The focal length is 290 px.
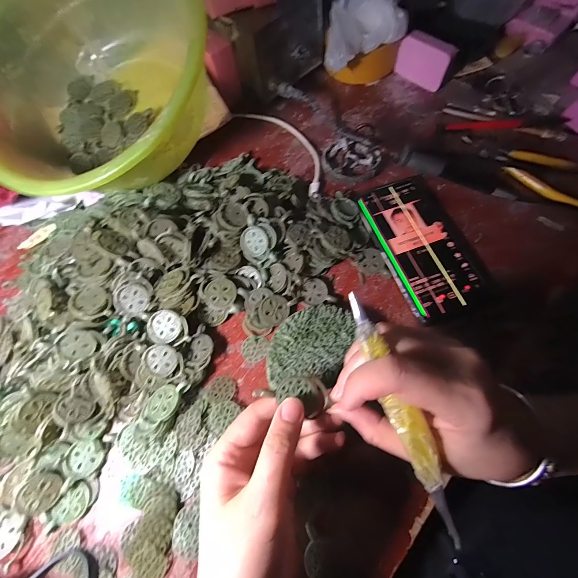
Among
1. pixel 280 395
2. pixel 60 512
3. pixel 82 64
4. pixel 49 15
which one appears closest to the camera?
pixel 280 395

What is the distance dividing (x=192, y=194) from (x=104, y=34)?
0.26 meters

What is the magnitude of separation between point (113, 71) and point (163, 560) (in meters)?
0.53

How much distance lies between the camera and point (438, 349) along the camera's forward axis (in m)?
0.17

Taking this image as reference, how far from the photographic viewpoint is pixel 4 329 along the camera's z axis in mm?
286

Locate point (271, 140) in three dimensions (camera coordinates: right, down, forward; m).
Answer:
(-0.022, -0.194, 0.376)

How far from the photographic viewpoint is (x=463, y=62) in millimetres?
386

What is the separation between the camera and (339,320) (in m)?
0.26

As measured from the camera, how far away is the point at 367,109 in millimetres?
392

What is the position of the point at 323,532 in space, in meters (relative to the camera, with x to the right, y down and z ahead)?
(0.026, 0.187, 0.222)

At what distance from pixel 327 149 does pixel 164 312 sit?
0.876 feet

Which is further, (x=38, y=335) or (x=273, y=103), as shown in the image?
(x=273, y=103)

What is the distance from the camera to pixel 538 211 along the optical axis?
31.2 cm

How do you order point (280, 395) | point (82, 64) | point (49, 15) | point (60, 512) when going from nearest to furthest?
point (280, 395)
point (60, 512)
point (49, 15)
point (82, 64)

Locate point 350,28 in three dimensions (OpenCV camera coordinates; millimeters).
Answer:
(75, -319, 352)

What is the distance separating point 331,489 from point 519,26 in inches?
24.20

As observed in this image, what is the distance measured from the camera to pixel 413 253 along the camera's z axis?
29.2 cm

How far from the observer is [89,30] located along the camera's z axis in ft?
1.17

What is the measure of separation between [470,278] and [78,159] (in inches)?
18.28

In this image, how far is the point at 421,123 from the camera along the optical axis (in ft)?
1.19

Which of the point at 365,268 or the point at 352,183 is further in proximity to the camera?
the point at 352,183

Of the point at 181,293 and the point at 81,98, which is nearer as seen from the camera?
the point at 181,293

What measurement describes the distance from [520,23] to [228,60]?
0.40m
